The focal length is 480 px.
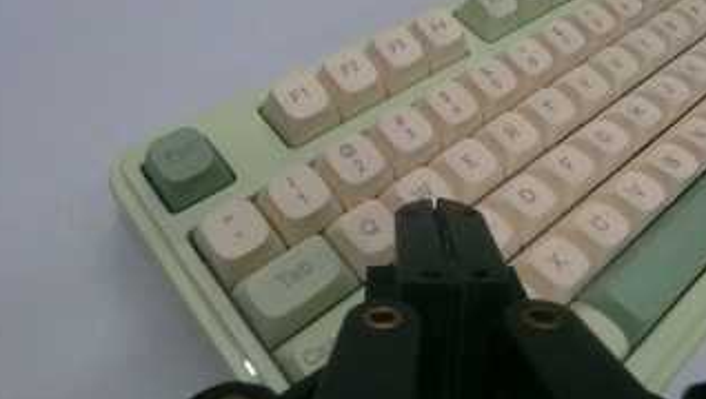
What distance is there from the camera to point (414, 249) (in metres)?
0.084

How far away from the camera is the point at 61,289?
0.147m

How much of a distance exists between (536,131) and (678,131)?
0.051 metres

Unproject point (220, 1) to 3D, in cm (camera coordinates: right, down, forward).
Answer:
(-6.1, -9.3, 23.0)

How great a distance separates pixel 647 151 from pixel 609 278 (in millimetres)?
54

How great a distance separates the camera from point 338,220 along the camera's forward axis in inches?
5.07

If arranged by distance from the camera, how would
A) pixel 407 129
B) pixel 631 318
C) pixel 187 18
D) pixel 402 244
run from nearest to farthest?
pixel 402 244 → pixel 631 318 → pixel 407 129 → pixel 187 18

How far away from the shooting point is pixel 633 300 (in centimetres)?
12.0

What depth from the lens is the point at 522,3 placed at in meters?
0.182

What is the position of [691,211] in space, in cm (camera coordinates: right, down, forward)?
(10.0, 0.4, 13.5)

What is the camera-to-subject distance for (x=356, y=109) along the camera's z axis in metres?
0.152

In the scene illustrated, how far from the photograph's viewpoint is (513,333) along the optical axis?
0.212 ft

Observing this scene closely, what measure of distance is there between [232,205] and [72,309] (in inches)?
2.49

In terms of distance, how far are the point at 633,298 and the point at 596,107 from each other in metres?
0.071

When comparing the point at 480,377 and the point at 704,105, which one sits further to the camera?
the point at 704,105

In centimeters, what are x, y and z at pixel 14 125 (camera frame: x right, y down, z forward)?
(-12.4, -2.7, 18.4)

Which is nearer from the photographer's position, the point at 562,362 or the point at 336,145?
the point at 562,362

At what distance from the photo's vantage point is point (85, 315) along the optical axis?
0.468ft

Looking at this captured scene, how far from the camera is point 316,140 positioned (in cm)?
14.6

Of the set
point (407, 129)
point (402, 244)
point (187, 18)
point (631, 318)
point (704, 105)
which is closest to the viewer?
point (402, 244)

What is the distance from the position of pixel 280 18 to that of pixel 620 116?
15.0cm

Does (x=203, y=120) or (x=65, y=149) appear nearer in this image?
(x=203, y=120)

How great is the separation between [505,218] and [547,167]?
24 millimetres
